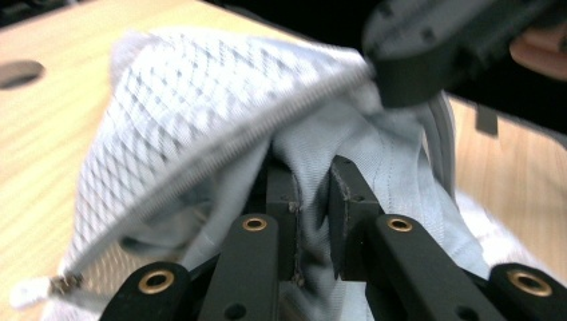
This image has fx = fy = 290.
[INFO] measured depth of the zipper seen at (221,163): 9.2 centimetres
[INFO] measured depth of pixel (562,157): 29.0 centimetres
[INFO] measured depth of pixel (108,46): 32.3 centimetres
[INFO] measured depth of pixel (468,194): 24.7 centimetres
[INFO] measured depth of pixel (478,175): 26.2 centimetres
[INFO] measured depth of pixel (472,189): 25.1 centimetres
